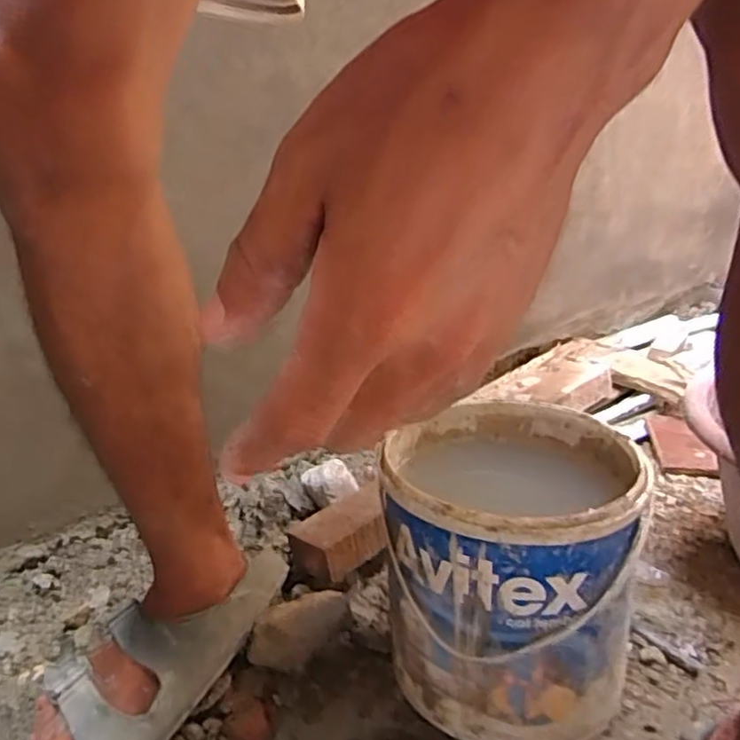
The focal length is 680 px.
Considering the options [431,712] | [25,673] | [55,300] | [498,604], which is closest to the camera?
[55,300]

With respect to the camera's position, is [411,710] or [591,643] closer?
[591,643]

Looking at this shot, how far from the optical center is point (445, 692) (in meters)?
0.473

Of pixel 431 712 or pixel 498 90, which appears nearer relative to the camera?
pixel 498 90

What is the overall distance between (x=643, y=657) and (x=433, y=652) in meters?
0.185

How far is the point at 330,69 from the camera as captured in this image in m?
0.720

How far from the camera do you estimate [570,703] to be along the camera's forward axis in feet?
1.504

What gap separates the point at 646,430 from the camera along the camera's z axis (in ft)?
2.808

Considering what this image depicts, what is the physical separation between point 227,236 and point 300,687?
1.441 ft

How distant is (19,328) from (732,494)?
641mm

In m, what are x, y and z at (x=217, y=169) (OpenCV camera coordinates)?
(-0.158, -0.203, 0.682)

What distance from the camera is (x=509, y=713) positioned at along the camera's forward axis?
46.1 cm

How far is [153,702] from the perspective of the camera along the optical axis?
0.462 meters

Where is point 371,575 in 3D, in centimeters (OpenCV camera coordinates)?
(-0.3, 20.0, 65.9)

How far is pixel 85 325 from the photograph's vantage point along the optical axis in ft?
1.247

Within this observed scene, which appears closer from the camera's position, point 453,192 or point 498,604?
point 453,192

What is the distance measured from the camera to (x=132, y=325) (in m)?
0.393

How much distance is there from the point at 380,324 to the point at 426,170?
37 millimetres

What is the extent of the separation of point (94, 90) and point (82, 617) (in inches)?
19.20

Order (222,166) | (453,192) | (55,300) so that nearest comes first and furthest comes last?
(453,192)
(55,300)
(222,166)

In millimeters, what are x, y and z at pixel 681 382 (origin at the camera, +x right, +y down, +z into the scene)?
(360, 17, 846)

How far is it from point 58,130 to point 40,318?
0.379 ft

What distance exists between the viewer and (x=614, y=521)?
0.420 meters
